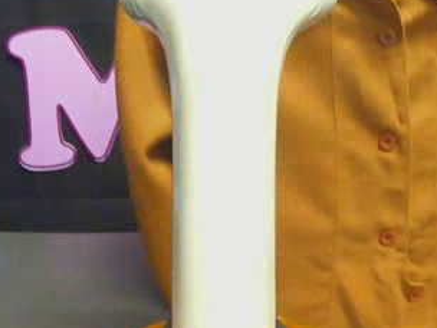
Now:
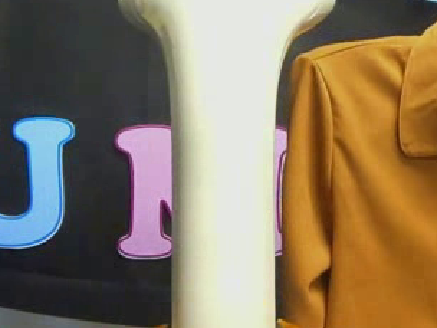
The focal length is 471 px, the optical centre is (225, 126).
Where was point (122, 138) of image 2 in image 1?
[14, 44]
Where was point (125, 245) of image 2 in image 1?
[26, 156]
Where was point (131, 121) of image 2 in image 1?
[21, 25]
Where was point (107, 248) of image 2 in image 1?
[8, 161]
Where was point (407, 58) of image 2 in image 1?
out of view
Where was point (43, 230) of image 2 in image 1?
out of view
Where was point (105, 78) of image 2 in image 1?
out of view
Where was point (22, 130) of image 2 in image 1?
out of view
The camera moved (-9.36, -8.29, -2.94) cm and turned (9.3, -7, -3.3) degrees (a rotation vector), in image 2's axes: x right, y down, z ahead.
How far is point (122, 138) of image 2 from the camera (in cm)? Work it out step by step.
Same point in image 1: (14, 44)
Lens distortion: too large to triangulate
Depth by eye ≈ 94.2 cm
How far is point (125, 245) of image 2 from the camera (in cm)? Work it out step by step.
Same point in image 1: (26, 156)
Lens distortion: too large to triangulate
Depth by eye ≈ 94.5 cm
